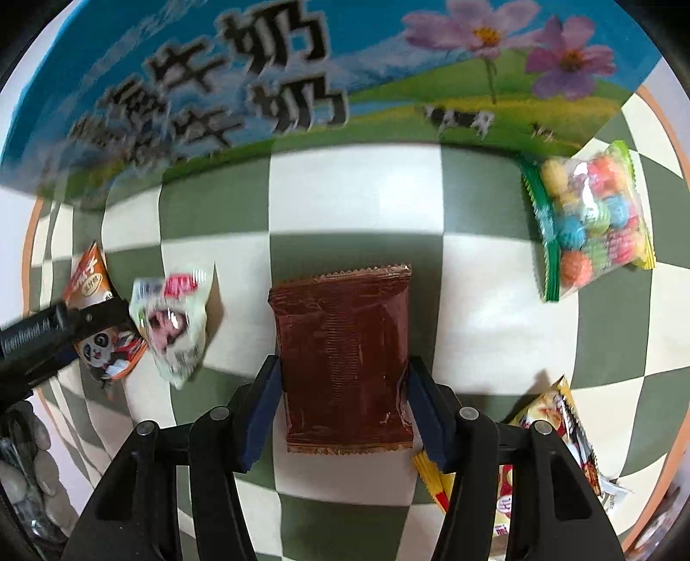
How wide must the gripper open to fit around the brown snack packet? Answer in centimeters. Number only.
5.6

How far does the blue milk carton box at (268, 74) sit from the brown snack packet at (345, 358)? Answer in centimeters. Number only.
14.0

